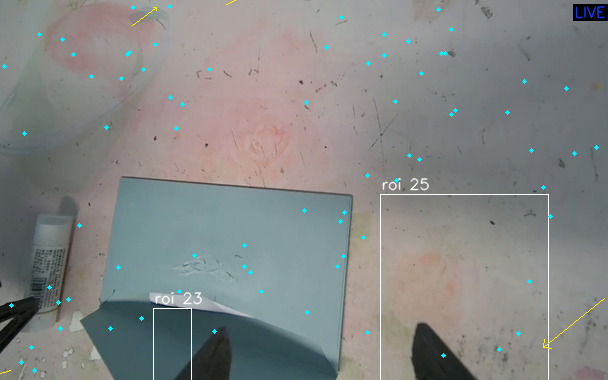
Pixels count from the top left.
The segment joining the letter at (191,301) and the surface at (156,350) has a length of 36 mm.
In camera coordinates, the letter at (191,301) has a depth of 237 mm.
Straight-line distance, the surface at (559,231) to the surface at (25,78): 529 mm.
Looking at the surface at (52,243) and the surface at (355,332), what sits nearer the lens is the surface at (355,332).
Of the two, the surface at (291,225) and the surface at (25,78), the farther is the surface at (25,78).
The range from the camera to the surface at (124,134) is 282 mm.
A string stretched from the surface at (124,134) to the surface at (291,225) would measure 193 mm.
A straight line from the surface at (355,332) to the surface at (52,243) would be 280 mm long.
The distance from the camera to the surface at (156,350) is 215 mm.
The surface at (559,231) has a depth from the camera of 156 mm.
